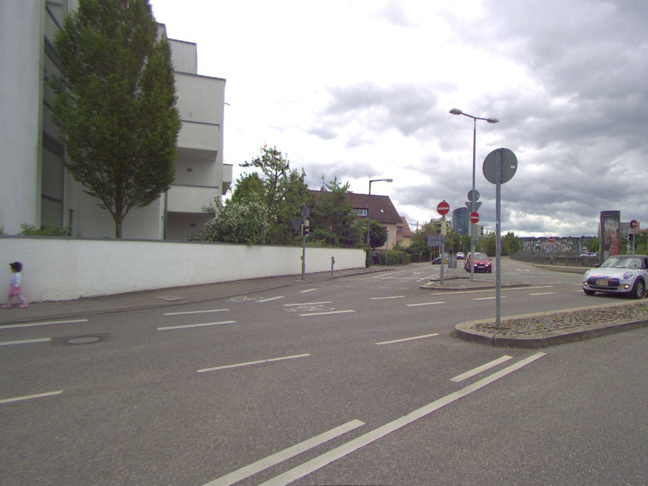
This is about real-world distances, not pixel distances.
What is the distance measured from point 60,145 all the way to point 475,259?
26528 millimetres

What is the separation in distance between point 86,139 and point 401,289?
437 inches

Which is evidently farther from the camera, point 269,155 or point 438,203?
point 269,155

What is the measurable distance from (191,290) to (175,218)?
8853 mm

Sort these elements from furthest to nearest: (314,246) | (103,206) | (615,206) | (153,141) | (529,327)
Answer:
1. (615,206)
2. (314,246)
3. (103,206)
4. (153,141)
5. (529,327)

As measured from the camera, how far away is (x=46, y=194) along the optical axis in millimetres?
13640

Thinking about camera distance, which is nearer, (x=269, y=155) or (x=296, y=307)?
(x=296, y=307)

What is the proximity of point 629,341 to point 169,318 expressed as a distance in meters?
8.52

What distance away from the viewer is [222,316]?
28.7 feet

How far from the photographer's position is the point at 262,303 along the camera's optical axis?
10764mm

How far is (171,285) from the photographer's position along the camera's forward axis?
13925 mm

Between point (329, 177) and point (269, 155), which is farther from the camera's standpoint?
point (329, 177)

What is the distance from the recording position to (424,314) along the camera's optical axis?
28.8 ft

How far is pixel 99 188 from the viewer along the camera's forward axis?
42.5 ft

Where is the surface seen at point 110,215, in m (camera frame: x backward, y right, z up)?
(-13.90, -7.15, 0.89)

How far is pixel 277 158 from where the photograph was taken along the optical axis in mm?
20656

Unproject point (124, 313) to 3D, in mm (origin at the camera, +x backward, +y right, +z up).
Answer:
(-9174, -4438, -1518)

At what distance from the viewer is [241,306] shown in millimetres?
10123

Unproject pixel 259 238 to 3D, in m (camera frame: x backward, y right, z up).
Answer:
(-19.33, -3.08, 0.20)

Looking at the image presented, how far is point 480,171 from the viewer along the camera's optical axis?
6838mm

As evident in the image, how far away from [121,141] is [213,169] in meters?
8.86

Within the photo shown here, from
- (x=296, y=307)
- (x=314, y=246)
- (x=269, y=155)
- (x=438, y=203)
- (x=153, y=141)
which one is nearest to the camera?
(x=296, y=307)

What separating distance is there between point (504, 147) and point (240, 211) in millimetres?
13392
